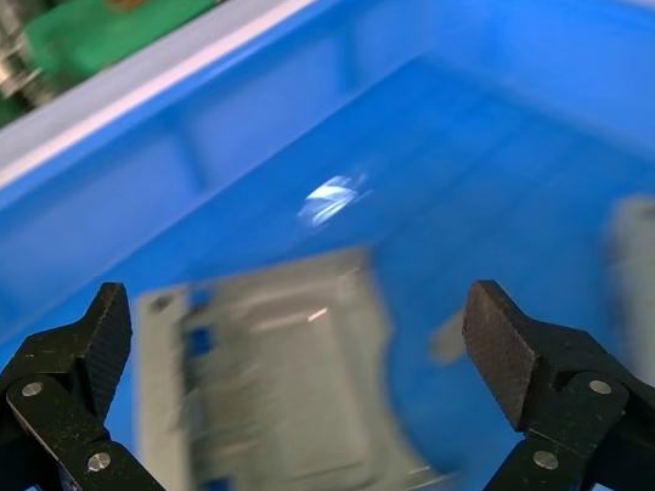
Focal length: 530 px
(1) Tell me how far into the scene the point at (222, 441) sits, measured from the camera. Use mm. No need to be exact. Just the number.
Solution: 234
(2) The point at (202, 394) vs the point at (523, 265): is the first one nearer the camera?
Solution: Yes.
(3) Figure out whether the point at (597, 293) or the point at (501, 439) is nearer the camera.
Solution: point at (501, 439)
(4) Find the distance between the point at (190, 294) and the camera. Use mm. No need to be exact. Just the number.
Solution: 283
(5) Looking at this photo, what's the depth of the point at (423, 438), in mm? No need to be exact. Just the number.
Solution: 234
